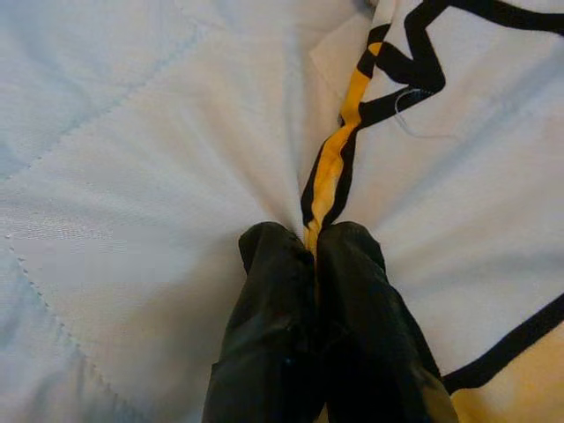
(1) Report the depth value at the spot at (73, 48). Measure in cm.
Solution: It's about 11.5 centimetres away.
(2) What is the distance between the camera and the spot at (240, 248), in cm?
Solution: It's 9.2 centimetres away.
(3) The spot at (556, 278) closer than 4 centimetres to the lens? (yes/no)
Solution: No.
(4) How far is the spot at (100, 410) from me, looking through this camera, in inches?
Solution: The depth is 3.4 inches.
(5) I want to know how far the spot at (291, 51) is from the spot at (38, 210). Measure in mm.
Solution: About 90 millimetres apart.
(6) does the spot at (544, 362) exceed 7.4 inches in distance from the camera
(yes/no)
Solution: No.
